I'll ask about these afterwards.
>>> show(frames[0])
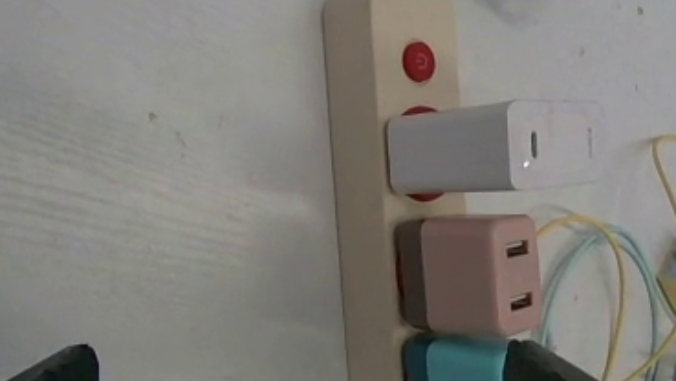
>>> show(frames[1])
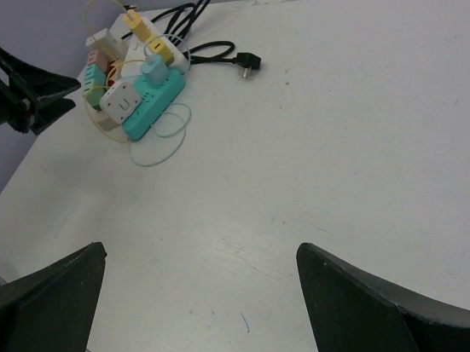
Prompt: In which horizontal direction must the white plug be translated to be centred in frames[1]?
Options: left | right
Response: right

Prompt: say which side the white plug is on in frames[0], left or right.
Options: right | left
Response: right

